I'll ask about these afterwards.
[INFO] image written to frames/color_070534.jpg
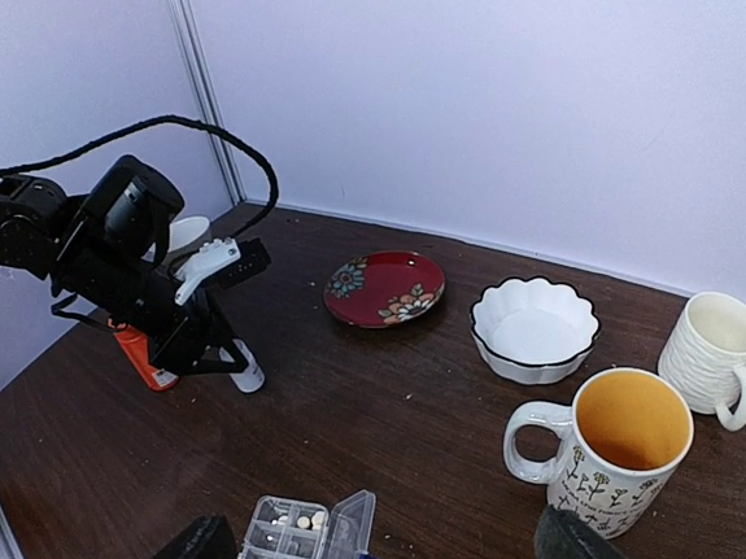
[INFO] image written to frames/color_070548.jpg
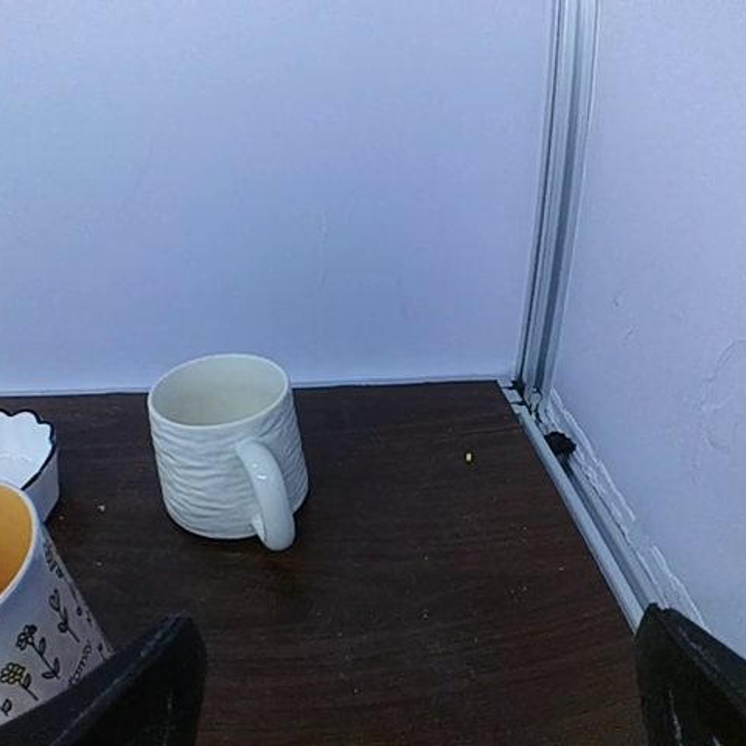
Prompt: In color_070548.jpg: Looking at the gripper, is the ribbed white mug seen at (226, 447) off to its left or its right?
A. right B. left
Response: B.

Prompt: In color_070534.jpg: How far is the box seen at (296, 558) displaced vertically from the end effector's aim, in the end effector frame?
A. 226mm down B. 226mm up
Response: A.

